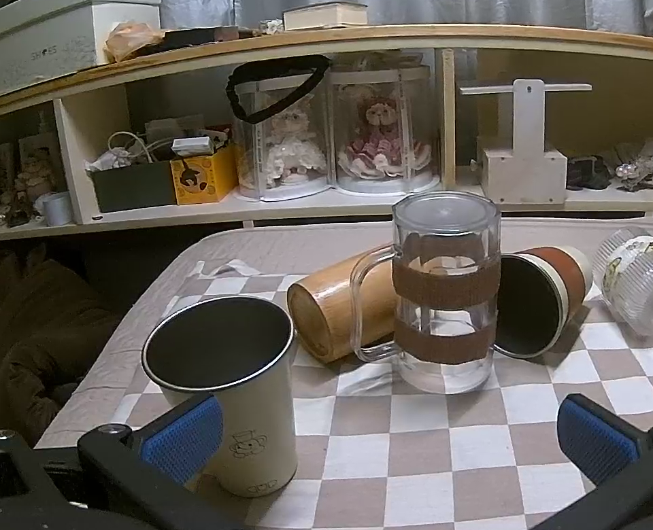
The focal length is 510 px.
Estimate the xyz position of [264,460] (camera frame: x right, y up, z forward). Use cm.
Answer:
(-3.7, -10.9, 27.1)

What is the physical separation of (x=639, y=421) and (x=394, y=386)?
181mm

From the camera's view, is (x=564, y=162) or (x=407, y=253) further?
(x=564, y=162)

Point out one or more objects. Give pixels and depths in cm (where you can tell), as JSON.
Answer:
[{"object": "brown-banded tumbler", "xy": [541, 302], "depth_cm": 35.8}, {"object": "clear mug", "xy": [445, 302]}, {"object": "checkered cloth", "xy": [459, 435], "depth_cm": 31.1}, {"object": "cream metal cup", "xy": [229, 380]}, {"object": "bamboo-coloured cup", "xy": [333, 309], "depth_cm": 37.0}, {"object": "white box", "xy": [64, 32], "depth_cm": 75.0}]

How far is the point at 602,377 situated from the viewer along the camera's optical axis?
33.5 centimetres

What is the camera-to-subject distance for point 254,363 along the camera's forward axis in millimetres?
298

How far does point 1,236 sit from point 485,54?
3.542 ft

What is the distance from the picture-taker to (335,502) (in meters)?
0.275

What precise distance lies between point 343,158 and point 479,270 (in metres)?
0.615

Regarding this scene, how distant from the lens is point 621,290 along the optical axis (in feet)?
1.220

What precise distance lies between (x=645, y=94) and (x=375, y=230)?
67.5 cm

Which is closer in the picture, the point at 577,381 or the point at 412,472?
the point at 412,472

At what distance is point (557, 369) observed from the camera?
0.352 m

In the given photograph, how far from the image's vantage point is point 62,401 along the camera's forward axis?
0.552 metres

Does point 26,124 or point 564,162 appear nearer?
point 564,162

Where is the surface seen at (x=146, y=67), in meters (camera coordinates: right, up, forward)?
(-0.304, 0.324, 0.759)

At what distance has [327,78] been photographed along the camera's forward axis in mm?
849

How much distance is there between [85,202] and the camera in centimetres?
91.8
